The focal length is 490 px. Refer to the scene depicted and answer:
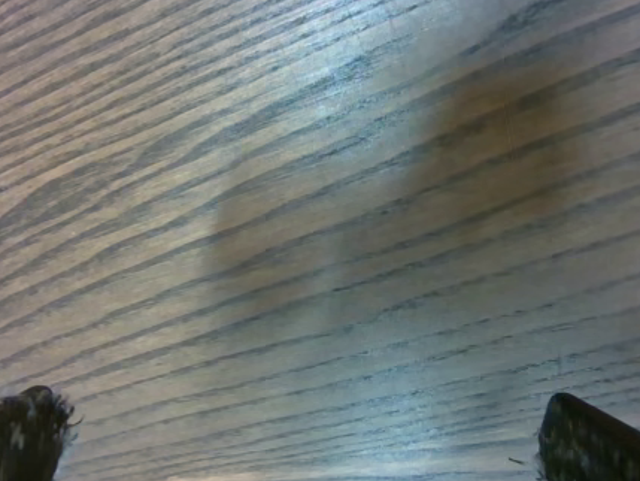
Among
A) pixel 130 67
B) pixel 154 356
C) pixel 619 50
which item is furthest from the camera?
pixel 154 356

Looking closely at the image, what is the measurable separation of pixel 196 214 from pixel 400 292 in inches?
2.59

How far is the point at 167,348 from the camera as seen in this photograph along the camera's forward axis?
0.544 ft

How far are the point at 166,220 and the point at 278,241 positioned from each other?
0.037m

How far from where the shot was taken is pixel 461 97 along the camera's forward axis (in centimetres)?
12.2

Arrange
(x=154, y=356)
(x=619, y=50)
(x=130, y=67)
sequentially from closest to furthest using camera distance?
(x=619, y=50), (x=130, y=67), (x=154, y=356)

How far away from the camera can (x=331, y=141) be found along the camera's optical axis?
13.2 centimetres

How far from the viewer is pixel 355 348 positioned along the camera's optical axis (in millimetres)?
151

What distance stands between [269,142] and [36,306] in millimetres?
109

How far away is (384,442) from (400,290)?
0.055m

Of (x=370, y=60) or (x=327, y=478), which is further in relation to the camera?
(x=327, y=478)

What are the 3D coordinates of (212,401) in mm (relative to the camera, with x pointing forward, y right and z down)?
(168, -38, 56)

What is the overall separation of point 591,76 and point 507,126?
21 mm

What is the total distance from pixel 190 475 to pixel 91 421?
44mm

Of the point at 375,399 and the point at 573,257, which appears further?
the point at 375,399

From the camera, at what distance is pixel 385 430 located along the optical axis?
0.157m

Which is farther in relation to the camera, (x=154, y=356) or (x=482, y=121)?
(x=154, y=356)

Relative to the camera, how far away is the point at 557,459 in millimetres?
90

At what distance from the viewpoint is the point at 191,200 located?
0.147 m

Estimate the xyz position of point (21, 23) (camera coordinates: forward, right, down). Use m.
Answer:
(0.141, -0.089, -0.065)

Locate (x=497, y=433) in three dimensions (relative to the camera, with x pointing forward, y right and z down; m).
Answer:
(0.149, 0.054, 0.059)

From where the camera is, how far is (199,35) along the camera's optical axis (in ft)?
0.430

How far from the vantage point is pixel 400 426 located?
15.6 cm
